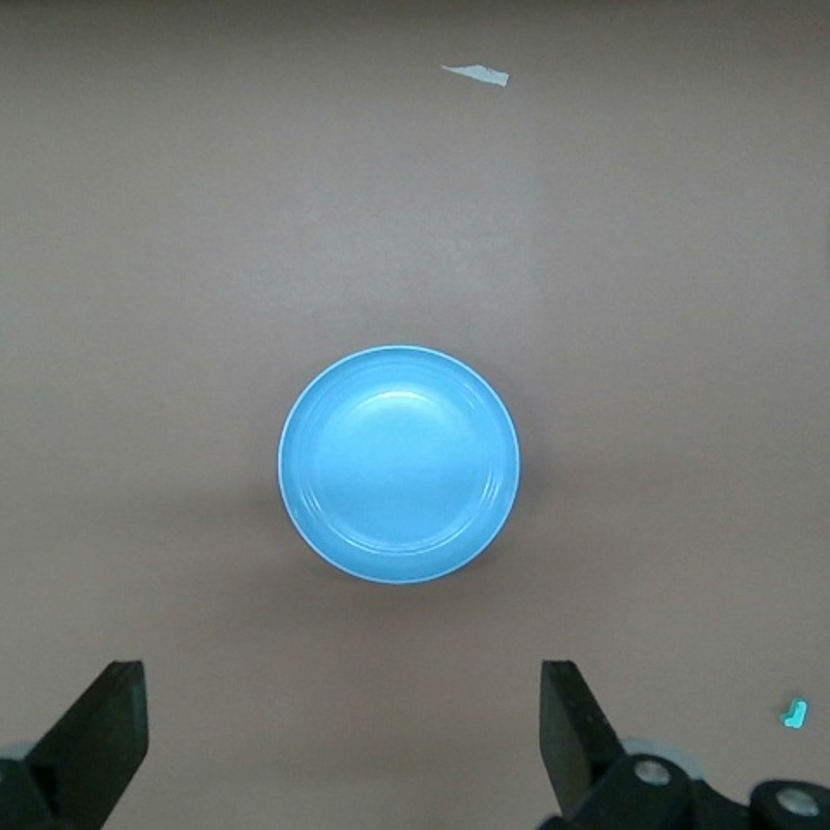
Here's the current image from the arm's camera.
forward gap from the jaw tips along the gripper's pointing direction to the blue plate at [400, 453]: 0.403 meters
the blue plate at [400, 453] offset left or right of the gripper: 0.020 meters to the right
